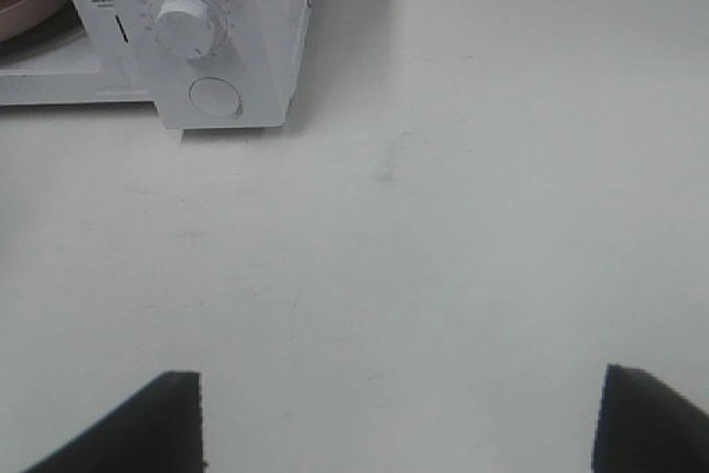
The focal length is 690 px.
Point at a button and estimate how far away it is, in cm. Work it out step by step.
Pixel: (213, 99)
Edges: (189, 98), (239, 98)
Span in pixels = 239 - 189 = 50 px
Physical span ≈ 3.6 cm
Depth = focal length * physical span / span in pixels = 690 * 3.6 / 50 = 49.7 cm
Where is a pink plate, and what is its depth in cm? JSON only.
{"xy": [11, 3], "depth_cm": 56.8}
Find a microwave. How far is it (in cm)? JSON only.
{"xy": [252, 14], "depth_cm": 44.9}
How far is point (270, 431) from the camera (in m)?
0.378
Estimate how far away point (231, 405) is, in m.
0.389
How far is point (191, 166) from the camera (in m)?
0.524
